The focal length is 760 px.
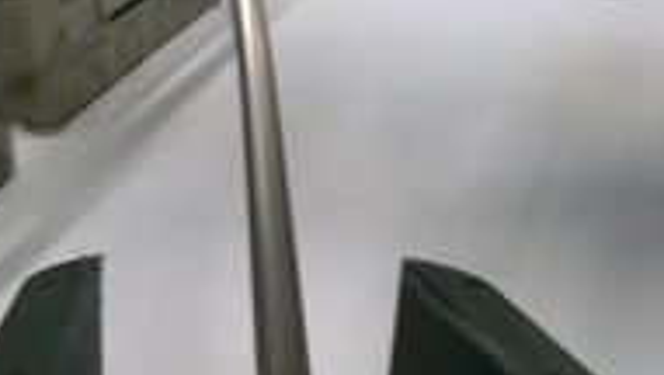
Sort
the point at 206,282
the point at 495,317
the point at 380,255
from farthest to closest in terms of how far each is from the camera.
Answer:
the point at 380,255
the point at 206,282
the point at 495,317

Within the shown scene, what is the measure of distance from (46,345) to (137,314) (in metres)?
0.142

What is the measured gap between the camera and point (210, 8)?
36.9 centimetres

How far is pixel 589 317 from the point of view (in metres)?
0.249

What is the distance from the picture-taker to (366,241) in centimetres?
25.8

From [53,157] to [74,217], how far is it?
3.4 centimetres

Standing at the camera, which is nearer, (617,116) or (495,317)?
(495,317)

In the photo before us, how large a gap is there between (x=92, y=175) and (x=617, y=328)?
0.177 meters

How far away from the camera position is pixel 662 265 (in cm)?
27.6

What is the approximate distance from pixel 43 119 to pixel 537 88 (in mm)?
214

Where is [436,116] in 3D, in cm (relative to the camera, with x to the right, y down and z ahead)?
(4.0, -2.8, 32.7)

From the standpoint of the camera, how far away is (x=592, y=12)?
43.6 centimetres

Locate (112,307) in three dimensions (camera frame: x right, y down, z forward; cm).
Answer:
(-6.4, 3.5, 21.3)

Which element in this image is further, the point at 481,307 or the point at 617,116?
the point at 617,116

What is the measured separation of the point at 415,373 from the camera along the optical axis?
9.4 centimetres

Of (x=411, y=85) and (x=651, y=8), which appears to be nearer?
(x=411, y=85)

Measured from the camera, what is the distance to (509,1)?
1.413ft

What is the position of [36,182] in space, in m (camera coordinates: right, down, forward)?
(-0.102, -0.003, 0.250)

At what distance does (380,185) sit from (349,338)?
0.077m

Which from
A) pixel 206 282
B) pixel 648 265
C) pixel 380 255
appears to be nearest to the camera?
pixel 206 282

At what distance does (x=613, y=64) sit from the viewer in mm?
390

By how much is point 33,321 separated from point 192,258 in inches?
6.15

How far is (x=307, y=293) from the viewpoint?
233 mm
